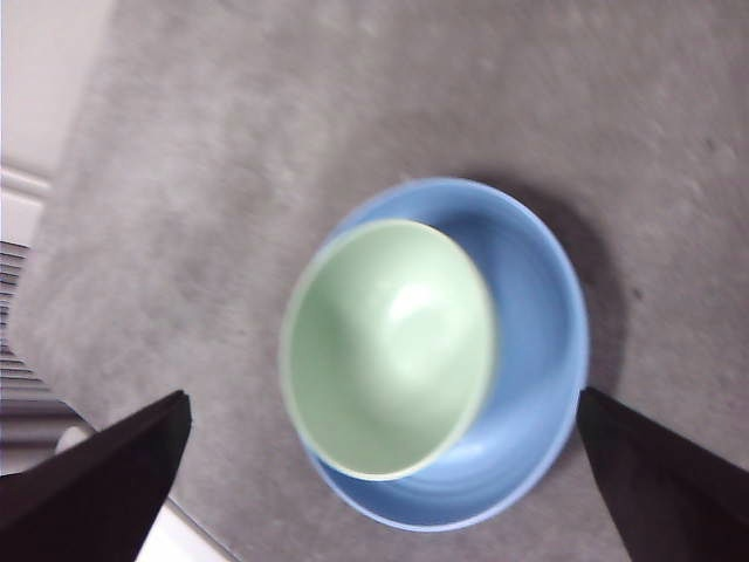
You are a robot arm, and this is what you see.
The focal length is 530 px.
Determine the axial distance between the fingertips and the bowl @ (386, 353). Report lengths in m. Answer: 0.197
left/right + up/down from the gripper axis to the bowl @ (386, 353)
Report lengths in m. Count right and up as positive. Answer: 0.001, -0.096
